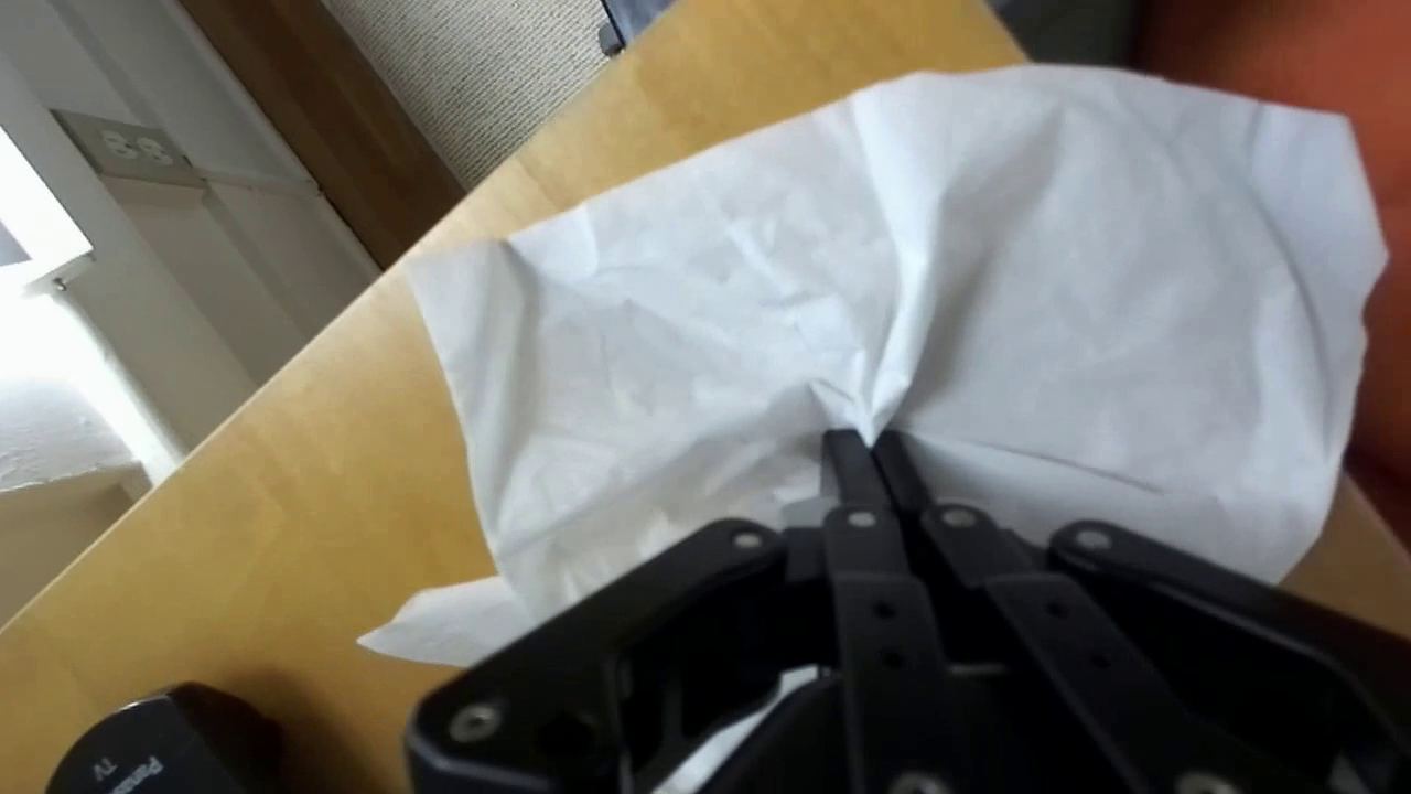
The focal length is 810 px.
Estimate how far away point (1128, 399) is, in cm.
14.9
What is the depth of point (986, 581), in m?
0.10
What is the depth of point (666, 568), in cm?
11.3
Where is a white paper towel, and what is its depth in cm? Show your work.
Pixel: (1031, 263)
Endpoints: (452, 394), (1365, 299)
Apparent size = sqrt((1365 - 452)^2 + (394 - 299)^2) = 918 px
Real size: about 17.1 cm
Depth = focal length * real size / apparent size = 810 * 17.1 / 918 = 15.1 cm
